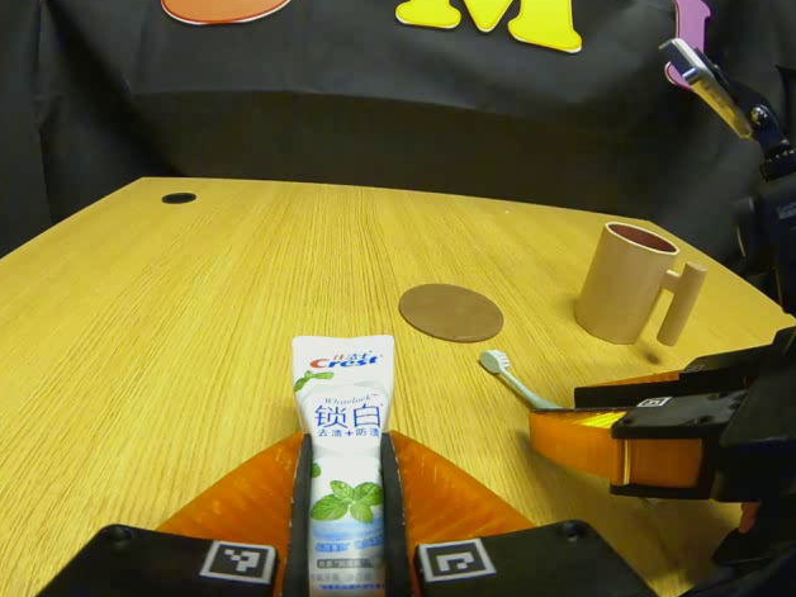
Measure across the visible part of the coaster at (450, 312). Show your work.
Physical size ≈ 9.4 cm
Opposite edges: (400, 300), (502, 325)
Size in the image = √((502 − 400)² + (325 − 300)²) = 105 px
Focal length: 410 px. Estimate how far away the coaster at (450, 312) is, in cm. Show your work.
Distance from the camera = focal length × physical size ÷ size in the image = 410 × 9.4 ÷ 105 = 36.7 cm
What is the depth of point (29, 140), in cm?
53.3
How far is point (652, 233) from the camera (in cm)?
29.8
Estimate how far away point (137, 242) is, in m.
0.43
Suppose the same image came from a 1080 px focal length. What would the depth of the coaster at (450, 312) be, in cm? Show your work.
Distance from the camera = focal length × physical size ÷ size in the image = 1080 × 9.4 ÷ 105 = 96.7 cm
